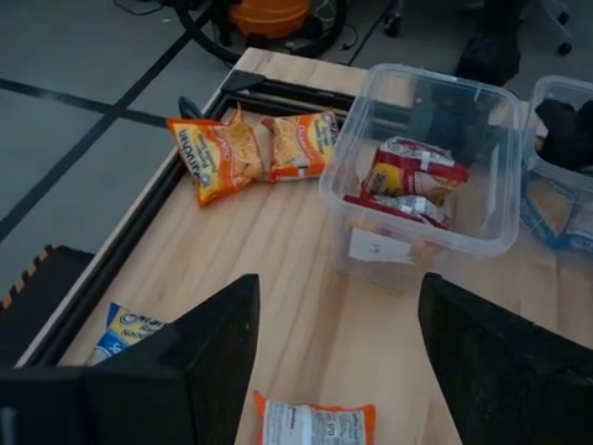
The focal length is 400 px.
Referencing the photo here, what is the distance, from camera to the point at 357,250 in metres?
0.437

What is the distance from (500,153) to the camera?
1.391ft

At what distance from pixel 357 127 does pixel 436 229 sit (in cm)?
15.4

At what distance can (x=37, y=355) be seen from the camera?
0.421m

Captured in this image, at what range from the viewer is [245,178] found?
1.854 ft

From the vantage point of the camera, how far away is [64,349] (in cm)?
43.6

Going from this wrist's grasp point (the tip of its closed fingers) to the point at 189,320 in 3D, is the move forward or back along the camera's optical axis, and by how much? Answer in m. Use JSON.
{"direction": "back", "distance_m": 0.032}

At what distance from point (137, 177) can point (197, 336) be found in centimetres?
183.4

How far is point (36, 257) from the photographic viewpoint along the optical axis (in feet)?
4.951

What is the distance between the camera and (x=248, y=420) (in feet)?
1.299

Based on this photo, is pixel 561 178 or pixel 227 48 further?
pixel 227 48

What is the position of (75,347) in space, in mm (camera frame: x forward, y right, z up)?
(439, -240, -137)

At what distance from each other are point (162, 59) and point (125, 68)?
8.22 inches

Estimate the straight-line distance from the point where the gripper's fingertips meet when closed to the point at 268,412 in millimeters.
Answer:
313

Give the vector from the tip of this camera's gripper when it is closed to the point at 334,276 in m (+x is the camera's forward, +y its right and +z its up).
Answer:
(0.387, 0.033, -0.047)

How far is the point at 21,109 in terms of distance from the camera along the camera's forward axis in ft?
6.706

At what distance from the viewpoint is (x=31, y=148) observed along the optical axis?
1.871m

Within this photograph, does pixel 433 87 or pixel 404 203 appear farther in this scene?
pixel 433 87

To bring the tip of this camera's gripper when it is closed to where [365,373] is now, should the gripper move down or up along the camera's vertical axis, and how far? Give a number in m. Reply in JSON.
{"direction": "down", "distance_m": 0.142}

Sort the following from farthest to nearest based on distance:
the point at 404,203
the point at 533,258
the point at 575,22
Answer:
the point at 575,22 → the point at 533,258 → the point at 404,203

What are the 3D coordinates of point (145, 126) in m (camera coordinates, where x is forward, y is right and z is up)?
(1.965, -0.734, 0.465)

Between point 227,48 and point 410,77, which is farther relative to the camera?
point 227,48

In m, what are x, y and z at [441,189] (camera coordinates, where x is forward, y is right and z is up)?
(0.454, 0.167, 0.038)

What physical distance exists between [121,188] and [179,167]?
1.269 meters

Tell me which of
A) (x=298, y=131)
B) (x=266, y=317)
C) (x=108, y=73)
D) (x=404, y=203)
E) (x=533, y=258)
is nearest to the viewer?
(x=404, y=203)

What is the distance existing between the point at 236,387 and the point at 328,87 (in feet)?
2.290

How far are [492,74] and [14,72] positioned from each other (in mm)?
2584
